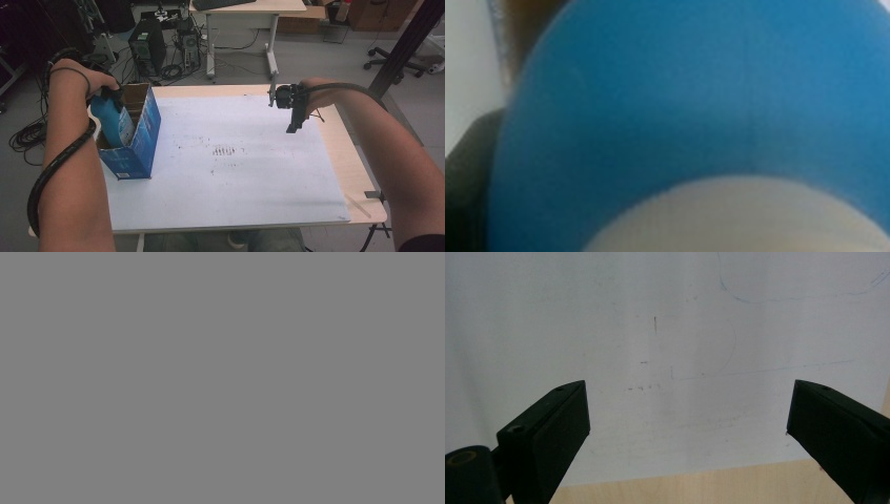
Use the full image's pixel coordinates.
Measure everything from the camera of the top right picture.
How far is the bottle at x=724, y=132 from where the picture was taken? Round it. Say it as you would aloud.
seven centimetres

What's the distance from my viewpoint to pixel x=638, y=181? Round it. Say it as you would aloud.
seven centimetres

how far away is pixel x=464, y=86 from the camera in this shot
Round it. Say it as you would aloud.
thirty-three centimetres

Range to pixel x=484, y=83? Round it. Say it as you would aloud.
thirty-three centimetres

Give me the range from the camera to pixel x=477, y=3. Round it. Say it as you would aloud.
thirty-one centimetres

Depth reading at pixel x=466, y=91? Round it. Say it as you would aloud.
thirty-three centimetres

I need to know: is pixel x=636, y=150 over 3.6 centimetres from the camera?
yes

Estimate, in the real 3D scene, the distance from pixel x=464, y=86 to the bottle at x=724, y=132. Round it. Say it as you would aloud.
twenty-nine centimetres

